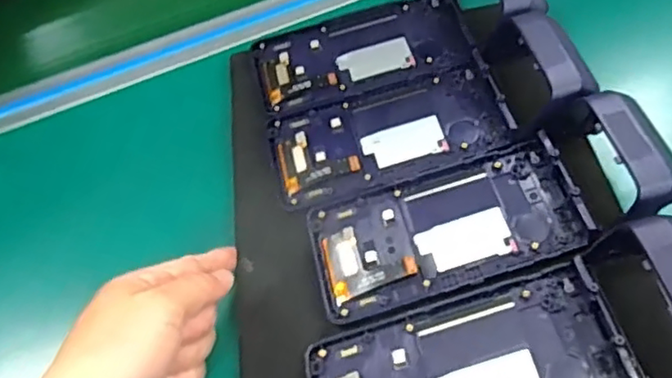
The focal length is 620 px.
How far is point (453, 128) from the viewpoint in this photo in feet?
1.384

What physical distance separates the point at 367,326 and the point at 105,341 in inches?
5.34

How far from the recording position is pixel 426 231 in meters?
0.389

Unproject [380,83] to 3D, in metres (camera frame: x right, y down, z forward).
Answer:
(0.035, -0.081, 0.457)

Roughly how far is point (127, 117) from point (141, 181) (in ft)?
0.205

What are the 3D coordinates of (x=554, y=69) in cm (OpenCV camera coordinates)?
(14.4, -7.8, 38.2)

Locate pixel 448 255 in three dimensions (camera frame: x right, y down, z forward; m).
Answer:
(0.070, 0.039, 0.377)

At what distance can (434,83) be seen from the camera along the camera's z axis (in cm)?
44.6

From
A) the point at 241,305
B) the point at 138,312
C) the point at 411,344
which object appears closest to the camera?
the point at 138,312

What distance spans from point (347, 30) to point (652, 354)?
31.7 centimetres

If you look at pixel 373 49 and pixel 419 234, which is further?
pixel 373 49

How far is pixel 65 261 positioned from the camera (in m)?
0.590

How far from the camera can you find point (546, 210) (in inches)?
14.77

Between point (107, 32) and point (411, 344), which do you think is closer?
point (411, 344)

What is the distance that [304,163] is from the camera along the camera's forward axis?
0.430 meters

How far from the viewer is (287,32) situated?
506mm

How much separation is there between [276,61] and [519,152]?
0.202 m

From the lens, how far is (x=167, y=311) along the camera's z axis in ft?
1.064

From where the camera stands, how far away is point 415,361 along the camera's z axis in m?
0.352

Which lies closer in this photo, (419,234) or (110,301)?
(110,301)

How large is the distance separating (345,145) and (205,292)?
14.0 centimetres

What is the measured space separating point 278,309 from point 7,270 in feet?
0.995

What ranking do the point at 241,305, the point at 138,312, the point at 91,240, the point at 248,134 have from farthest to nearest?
the point at 91,240 → the point at 248,134 → the point at 241,305 → the point at 138,312
